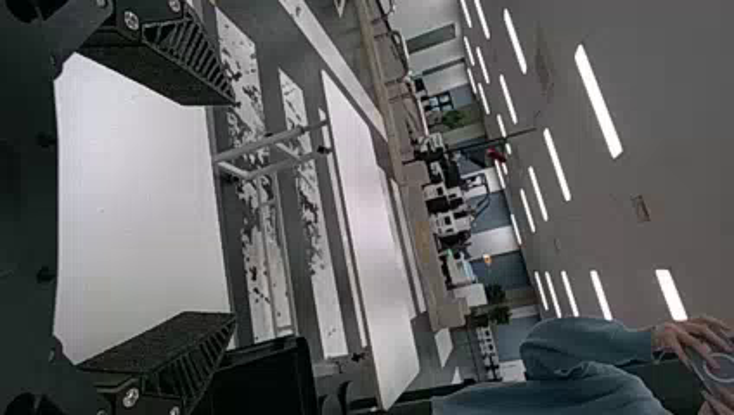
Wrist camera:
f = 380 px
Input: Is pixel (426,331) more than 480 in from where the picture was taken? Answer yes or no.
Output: no
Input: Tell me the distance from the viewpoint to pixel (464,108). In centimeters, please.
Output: 934.5 cm
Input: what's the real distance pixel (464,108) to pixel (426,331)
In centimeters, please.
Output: 583.2 cm
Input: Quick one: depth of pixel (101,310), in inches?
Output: 15.1 in
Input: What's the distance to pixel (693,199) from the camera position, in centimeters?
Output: 277.6 cm
